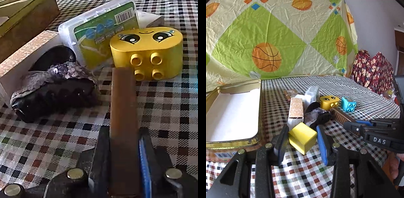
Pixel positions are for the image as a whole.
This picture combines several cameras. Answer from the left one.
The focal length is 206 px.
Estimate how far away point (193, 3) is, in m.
0.29
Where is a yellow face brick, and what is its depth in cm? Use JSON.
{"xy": [146, 56], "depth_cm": 16.0}
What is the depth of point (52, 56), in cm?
16.0
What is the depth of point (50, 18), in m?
0.33
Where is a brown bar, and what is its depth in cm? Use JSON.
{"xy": [123, 115], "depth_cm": 12.1}
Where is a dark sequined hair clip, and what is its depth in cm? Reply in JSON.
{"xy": [56, 93], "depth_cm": 14.8}
